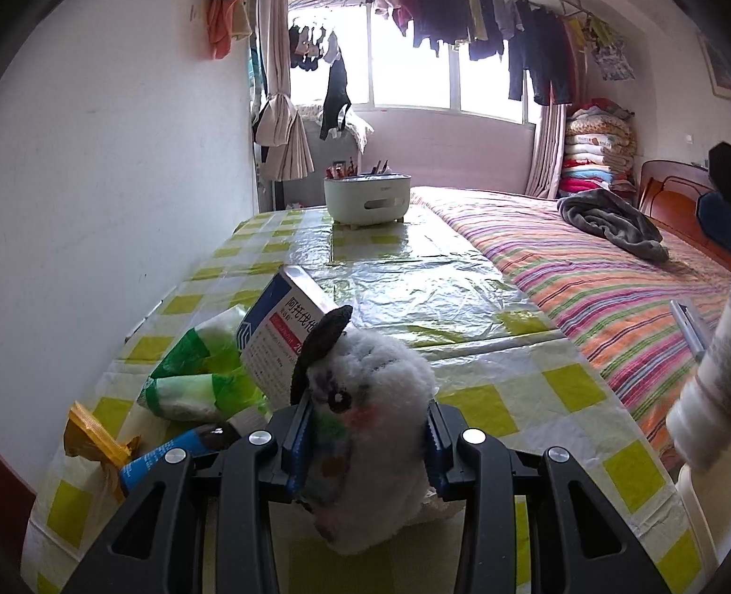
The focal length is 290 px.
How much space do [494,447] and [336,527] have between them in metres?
0.059

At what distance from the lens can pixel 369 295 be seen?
0.379 meters

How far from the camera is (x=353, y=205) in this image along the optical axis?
2.077 ft

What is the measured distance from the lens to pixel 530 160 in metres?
2.305

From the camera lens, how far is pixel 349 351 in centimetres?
10.3

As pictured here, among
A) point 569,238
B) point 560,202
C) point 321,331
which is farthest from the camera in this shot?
point 560,202

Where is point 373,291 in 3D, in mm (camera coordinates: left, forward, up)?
(-11, 387, 8)

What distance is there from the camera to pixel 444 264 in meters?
0.470

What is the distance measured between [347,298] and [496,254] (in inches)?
14.33

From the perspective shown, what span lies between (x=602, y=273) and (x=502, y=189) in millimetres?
2445

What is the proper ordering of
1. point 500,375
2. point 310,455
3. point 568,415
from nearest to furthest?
1. point 310,455
2. point 568,415
3. point 500,375

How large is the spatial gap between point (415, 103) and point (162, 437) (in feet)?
9.064

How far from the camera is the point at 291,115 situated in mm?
1309

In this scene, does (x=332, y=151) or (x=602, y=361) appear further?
(x=332, y=151)

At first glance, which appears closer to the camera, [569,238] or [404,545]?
[404,545]

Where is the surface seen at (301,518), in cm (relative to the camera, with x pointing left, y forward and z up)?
(3.9, 13.2, -13.1)

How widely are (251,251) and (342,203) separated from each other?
23.0cm

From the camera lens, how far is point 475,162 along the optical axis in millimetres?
2357

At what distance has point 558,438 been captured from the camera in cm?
16.7

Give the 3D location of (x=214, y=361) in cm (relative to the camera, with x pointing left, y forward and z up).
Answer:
(13.8, 23.2, -5.7)

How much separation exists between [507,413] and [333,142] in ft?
6.194

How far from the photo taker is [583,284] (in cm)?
38.2

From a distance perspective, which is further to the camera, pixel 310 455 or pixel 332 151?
pixel 332 151
